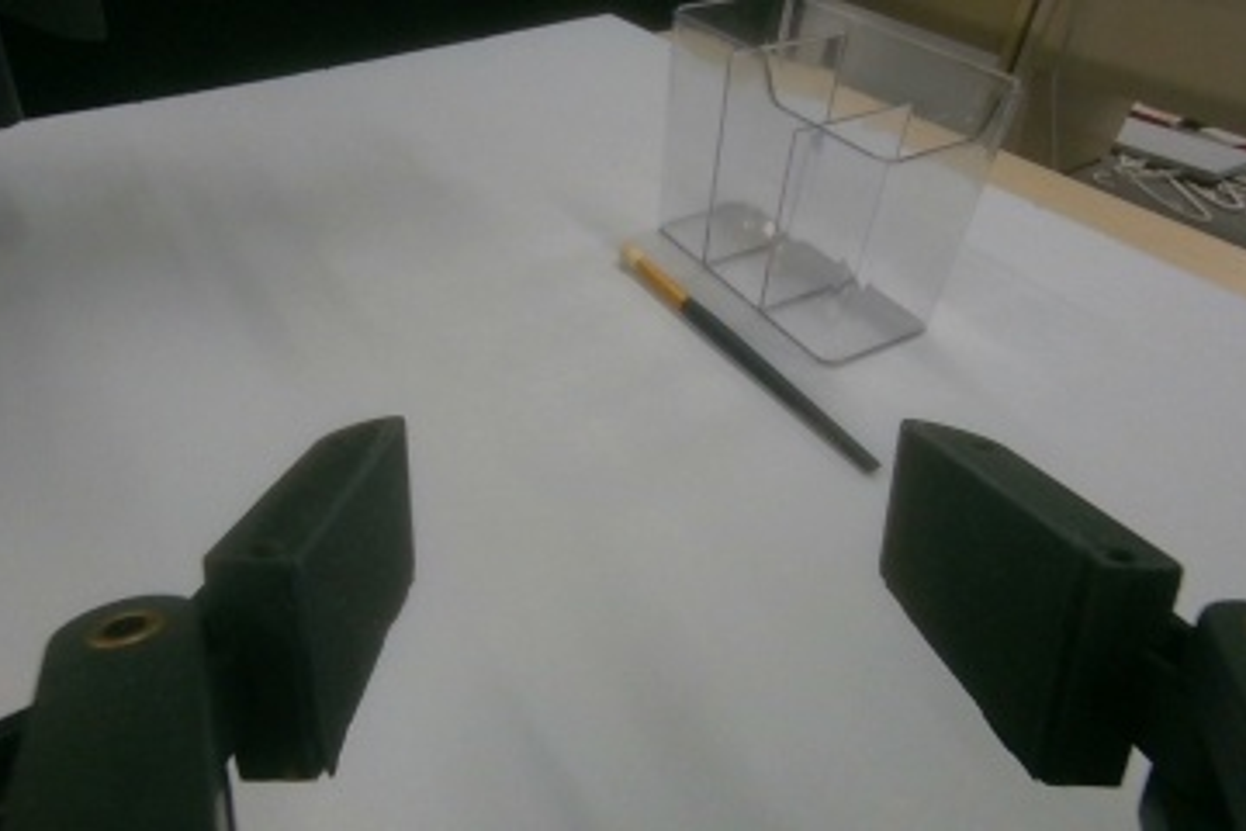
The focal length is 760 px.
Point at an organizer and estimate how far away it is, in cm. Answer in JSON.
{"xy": [905, 109], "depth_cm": 28.5}
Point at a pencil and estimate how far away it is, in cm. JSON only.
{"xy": [659, 282], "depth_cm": 32.9}
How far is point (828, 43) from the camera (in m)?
0.306
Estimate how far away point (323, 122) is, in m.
0.455
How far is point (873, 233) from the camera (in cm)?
25.2
